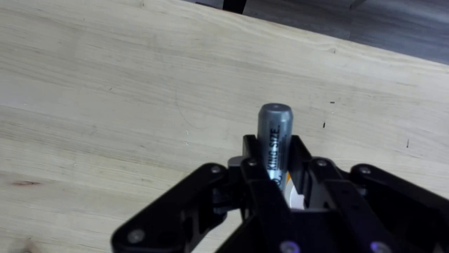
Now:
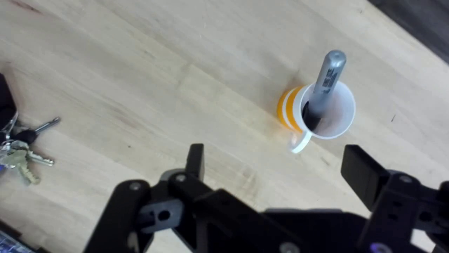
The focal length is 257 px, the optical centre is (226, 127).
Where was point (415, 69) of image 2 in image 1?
[412, 84]
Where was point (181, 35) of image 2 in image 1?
[169, 150]
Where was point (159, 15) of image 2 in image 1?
[142, 140]
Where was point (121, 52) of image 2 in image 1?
[121, 189]
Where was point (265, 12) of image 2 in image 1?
[239, 95]
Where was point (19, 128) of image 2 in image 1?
out of view
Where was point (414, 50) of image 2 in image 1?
[404, 66]
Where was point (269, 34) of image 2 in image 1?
[251, 114]
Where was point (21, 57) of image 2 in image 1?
[38, 229]
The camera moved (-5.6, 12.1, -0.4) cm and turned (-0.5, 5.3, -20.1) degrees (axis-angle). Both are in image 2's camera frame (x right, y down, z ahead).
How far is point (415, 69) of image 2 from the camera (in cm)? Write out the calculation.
In image 1: (412, 84)
Lens distortion: small
Corrected for the turn = (412, 84) rotated by (0.5, -5.3, 20.1) degrees = (382, 143)
Shift in y = 143 - 69 = 74 px
Pixels from centre = 143 - 127 = 16 px
Depth = (focal length * move down - pixels from centre * move ahead) / shift = (257 * 12.1 - 16 * (-0.4)) / 74 = (3109.7 - (-6.4)) / 74 = 3116.1 / 74 = 42.1 cm
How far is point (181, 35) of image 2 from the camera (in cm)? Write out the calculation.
In image 1: (169, 150)
Lens distortion: small
Corrected for the turn = (169, 150) rotated by (0.5, -5.3, 20.1) degrees = (140, 123)
Shift in y = 123 - 35 = 88 px
Pixels from centre = 123 - 127 = -4 px
Depth = (focal length * move down - pixels from centre * move ahead) / shift = (257 * 12.1 - (-4) * (-0.4)) / 88 = (3109.7 - 1.6) / 88 = 3108.1 / 88 = 35.3 cm
